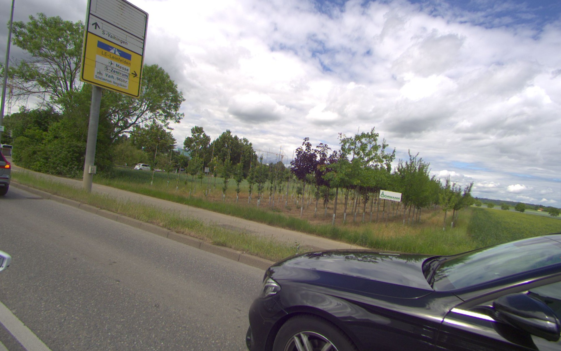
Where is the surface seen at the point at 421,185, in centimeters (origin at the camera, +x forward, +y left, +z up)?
(2042, -990, -18)

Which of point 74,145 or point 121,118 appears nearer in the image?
point 74,145

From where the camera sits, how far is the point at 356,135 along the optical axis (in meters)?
16.7

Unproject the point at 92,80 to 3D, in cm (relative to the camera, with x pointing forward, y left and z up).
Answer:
(1073, 705, 367)

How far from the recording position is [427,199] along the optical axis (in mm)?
22532

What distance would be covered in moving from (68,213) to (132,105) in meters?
20.2

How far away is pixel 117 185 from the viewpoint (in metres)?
21.2

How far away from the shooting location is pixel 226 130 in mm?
67390

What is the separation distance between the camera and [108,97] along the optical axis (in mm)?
22651

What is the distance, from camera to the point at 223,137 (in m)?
65.5

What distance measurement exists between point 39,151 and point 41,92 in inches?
187

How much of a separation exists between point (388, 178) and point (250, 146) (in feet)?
202

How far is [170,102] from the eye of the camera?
2991cm

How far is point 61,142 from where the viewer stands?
24.1 meters

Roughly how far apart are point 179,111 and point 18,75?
14.1 m

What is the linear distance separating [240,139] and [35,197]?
70.2 m

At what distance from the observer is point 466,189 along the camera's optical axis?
22639 mm

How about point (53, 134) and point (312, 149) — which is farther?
point (53, 134)

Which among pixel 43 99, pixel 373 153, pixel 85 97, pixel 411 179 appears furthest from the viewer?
pixel 43 99

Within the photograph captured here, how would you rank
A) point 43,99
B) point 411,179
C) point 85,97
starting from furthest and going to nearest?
point 43,99 → point 85,97 → point 411,179

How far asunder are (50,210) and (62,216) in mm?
955

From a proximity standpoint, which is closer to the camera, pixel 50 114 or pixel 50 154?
pixel 50 154

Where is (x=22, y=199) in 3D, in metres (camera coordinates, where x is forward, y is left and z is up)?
(8.65, 7.78, -0.48)
